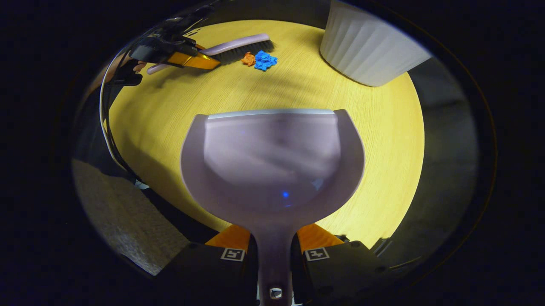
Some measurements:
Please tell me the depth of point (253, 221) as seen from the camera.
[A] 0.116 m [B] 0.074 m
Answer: [A] 0.116 m
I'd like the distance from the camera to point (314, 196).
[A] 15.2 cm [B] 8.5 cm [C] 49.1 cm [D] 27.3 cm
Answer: [A] 15.2 cm
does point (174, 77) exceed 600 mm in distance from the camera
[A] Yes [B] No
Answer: [B] No
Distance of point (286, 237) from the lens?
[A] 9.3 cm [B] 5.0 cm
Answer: [A] 9.3 cm
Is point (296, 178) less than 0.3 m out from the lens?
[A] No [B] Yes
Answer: [B] Yes
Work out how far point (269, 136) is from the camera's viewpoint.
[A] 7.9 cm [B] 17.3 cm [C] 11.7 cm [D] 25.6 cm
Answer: [B] 17.3 cm
